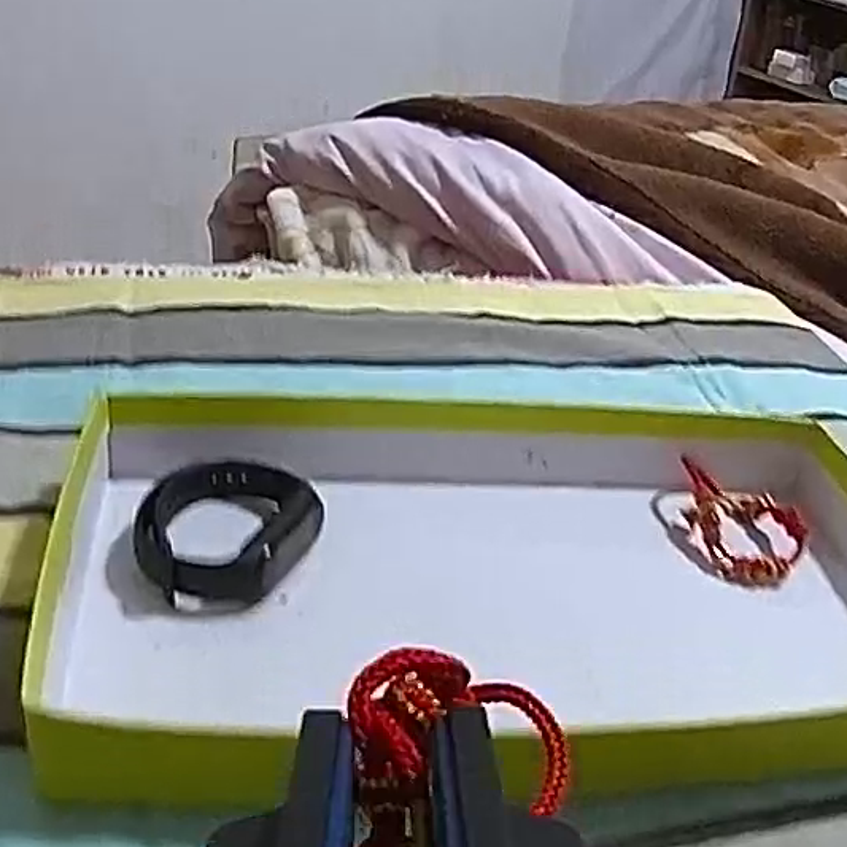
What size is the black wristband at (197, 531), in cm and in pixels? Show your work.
Real size: about 5.5 cm
Edges: (134, 528), (313, 537)
Apparent size = sqrt((313 - 134)^2 + (537 - 528)^2) = 179 px
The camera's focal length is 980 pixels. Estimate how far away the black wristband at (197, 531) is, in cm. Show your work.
Depth = focal length * real size / apparent size = 980 * 5.5 / 179 = 30.1 cm
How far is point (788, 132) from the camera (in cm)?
101.1
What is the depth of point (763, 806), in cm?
24.4
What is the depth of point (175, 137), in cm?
137.8
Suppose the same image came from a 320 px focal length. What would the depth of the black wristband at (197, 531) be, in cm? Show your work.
Depth = focal length * real size / apparent size = 320 * 5.5 / 179 = 9.8 cm
